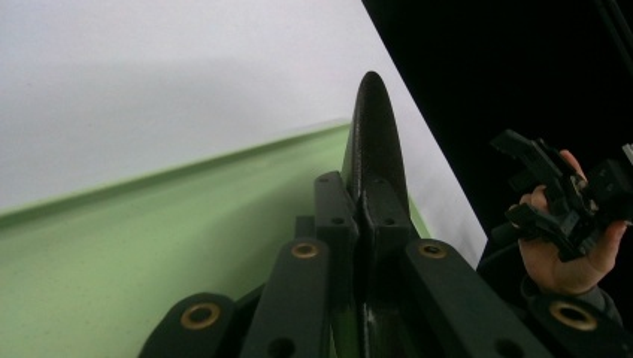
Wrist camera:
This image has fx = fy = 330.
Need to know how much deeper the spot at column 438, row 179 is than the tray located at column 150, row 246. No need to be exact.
Approximately 35 cm.
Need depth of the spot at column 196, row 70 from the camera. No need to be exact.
Depth: 24 cm.
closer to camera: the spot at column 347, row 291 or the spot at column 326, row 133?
It looks like the spot at column 347, row 291 is nearer.
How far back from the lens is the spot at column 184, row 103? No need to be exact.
I'd say 22 cm.
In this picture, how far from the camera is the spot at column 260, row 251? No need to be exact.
Somewhere near 22 cm.
